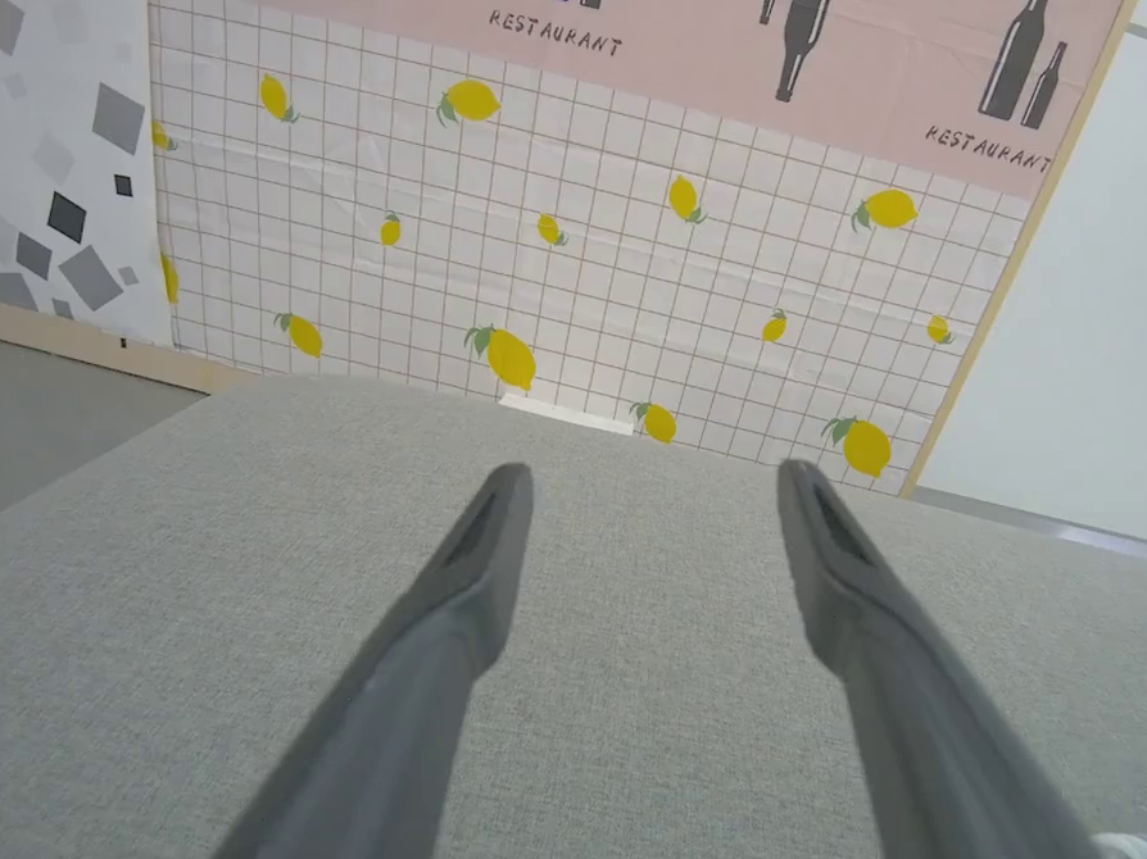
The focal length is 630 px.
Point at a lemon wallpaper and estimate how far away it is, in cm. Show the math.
Pixel: (462, 225)
Endpoints: (156, 164), (964, 348)
Size in pixels = sqrt((964 - 156)**2 + (348 - 164)**2) = 829 px
Real size ~ 126.3 cm
Distance from the camera = focal length * real size / size in pixels = 630 * 126.3 / 829 = 96.0 cm
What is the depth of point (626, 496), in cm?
40.7
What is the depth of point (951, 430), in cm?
117.7
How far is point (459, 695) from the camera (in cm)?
7.8
